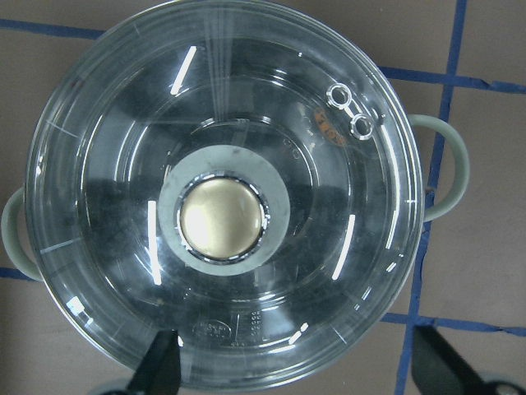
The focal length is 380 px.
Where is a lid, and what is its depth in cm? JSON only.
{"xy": [223, 185], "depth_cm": 17.4}
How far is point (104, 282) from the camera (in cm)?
25.7
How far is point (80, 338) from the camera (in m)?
0.385
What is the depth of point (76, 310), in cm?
24.0
